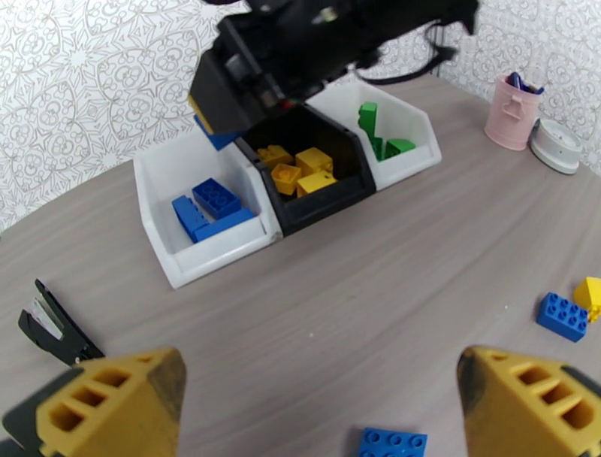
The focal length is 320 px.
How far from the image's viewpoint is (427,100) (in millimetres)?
608

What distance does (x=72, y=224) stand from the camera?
369 millimetres

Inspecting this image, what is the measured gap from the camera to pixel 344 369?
0.236 meters

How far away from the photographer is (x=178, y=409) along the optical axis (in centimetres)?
8.2

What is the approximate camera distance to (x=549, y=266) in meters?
0.290

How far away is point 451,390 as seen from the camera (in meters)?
0.212

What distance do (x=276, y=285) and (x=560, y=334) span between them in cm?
30.6

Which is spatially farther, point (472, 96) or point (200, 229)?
point (472, 96)

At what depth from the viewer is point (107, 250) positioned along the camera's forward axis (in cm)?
33.3

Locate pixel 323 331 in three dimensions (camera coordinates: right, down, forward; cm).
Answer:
(0.8, 9.8, 26.3)

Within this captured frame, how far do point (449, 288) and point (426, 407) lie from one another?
0.124 meters

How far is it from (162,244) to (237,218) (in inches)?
3.34

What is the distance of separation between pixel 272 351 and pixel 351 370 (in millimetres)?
69

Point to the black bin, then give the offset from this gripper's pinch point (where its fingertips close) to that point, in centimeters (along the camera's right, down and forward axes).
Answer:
[323,207], offset (0.7, -6.0, 23.6)

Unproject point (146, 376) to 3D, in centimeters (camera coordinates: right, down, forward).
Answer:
(-4.6, 4.3, 6.7)

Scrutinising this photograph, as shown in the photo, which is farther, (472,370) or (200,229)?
(200,229)

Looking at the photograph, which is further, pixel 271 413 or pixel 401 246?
pixel 401 246

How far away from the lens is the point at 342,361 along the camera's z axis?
241 millimetres
